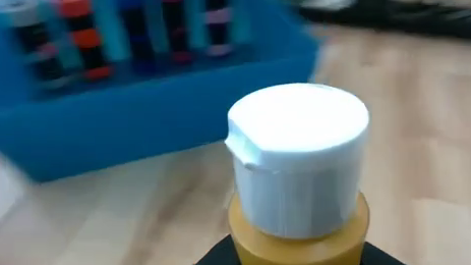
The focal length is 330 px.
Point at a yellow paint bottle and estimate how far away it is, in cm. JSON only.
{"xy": [297, 122], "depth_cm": 6.0}
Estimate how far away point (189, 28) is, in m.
0.342
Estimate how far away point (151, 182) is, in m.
0.246
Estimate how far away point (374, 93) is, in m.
0.333
